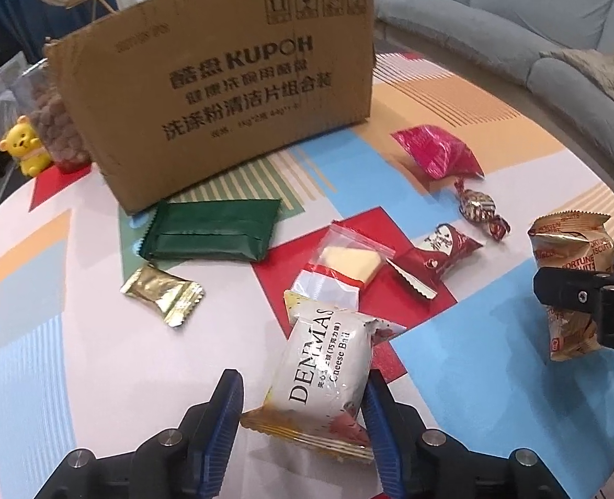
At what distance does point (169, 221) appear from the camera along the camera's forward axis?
20.8 centimetres

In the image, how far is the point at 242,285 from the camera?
18.7 cm

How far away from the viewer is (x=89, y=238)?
0.226m

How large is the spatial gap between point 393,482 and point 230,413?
0.174 feet

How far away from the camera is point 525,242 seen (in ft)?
0.643

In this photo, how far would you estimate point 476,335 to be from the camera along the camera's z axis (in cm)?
15.7

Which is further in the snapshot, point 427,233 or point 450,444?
point 427,233

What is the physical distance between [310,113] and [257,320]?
0.173 metres

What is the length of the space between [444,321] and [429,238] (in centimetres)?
4.8

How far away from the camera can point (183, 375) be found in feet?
0.505

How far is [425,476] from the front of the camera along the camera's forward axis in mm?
57

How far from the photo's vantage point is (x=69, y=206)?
259 mm

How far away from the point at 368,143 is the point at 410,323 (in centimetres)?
16.8

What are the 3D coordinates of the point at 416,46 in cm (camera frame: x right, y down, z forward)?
(41.3, -79.6, 101.2)

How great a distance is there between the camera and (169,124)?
19.3 centimetres

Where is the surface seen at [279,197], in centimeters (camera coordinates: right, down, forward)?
(-2.0, -3.8, 23.0)

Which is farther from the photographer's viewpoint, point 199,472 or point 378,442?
point 378,442

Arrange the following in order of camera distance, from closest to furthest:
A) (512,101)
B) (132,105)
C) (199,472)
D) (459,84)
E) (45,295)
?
(199,472), (132,105), (45,295), (459,84), (512,101)

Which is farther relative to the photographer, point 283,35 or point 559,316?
point 283,35

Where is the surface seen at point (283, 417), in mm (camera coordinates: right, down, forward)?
(-8, 53, 92)

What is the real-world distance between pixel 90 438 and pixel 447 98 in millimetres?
465

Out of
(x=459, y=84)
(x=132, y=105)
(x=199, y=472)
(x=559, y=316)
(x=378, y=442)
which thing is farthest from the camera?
(x=459, y=84)

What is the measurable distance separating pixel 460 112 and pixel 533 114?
2.242ft
